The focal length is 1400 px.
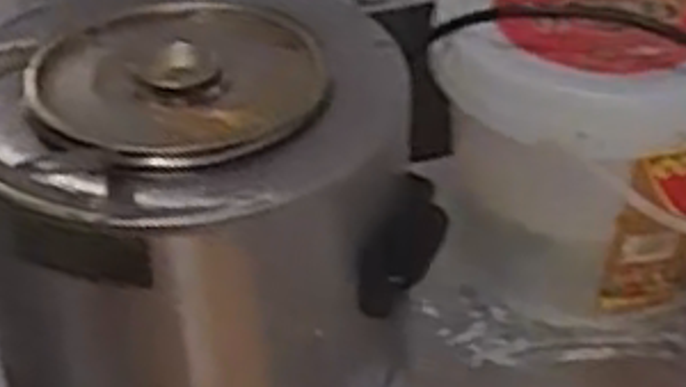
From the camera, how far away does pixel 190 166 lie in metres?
0.695

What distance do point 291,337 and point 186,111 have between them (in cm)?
12.6

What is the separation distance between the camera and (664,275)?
0.946 metres

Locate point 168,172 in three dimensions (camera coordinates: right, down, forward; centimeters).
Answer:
(-8.4, -1.0, 69.4)

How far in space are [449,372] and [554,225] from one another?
0.439 feet

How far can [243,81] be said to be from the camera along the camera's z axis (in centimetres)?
73.4

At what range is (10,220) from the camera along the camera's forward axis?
0.679 metres

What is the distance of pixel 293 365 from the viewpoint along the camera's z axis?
28.73 inches

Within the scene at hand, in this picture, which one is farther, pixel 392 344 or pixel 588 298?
pixel 588 298

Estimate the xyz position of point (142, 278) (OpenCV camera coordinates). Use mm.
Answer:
(-93, 40, 669)

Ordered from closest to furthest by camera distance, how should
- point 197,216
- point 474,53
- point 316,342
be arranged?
point 197,216 < point 316,342 < point 474,53

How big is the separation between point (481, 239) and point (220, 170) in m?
0.323

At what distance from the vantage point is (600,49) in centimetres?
87.4

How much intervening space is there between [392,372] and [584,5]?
274mm

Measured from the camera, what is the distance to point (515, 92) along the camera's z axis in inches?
34.08

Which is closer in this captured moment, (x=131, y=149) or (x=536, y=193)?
(x=131, y=149)

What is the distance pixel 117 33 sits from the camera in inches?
30.30

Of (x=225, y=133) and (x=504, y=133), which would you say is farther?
(x=504, y=133)

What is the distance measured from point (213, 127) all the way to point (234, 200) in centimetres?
5.2

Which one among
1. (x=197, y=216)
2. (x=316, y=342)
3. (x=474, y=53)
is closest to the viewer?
(x=197, y=216)

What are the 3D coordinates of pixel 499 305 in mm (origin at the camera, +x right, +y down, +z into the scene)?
(112, 80, 992)

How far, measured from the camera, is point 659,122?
0.846 meters

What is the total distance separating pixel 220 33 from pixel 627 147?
0.821 ft
